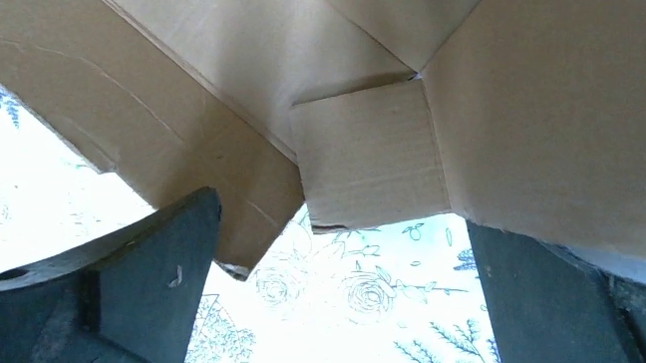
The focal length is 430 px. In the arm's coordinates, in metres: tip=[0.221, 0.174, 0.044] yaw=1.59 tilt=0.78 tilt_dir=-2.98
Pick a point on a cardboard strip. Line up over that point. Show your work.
Cardboard strip: pixel (367, 154)
Going straight down, the gripper lands at: (355, 170)
Gap right in the picture: about 0.007 m
Gap up in the picture: about 0.011 m
Picture right, in the arm's axes = (cos(yaw), sin(yaw)) = (cos(1.59), sin(1.59)) = (-0.019, 1.000)
Picture up, in the arm's axes = (-sin(yaw), cos(yaw)) = (-1.000, -0.019)
Move = gap right * picture right + gap up * picture up = 0.007 * (-0.019, 1.000) + 0.011 * (-1.000, -0.019) = (-0.011, 0.007) m
New position = tip + move = (0.221, 0.174) + (-0.011, 0.007) = (0.210, 0.181) m
Distance to move = sqrt((-0.011)^2 + 0.007^2) = 0.013 m
Already lined up (within 0.02 m)? 0.013 < 0.02, so yes
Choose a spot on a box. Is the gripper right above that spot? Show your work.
Box: pixel (232, 33)
Going straight down, the gripper lands at: (355, 170)
Gap right in the picture: about -0.050 m
Gap up in the picture: about 0.059 m
Picture right, in the arm's axes = (cos(yaw), sin(yaw)) = (cos(1.59), sin(1.59)) = (-0.019, 1.000)
Picture up, in the arm's axes = (-sin(yaw), cos(yaw)) = (-1.000, -0.019)
Move = gap right * picture right + gap up * picture up = -0.050 * (-0.019, 1.000) + 0.059 * (-1.000, -0.019) = (-0.058, -0.051) m
New position = tip + move = (0.221, 0.174) + (-0.058, -0.051) = (0.163, 0.123) m
Distance to move = sqrt((-0.058)^2 + (-0.051)^2) = 0.077 m
Lined up (within 0.02 m)? 0.077 >= 0.02, so no
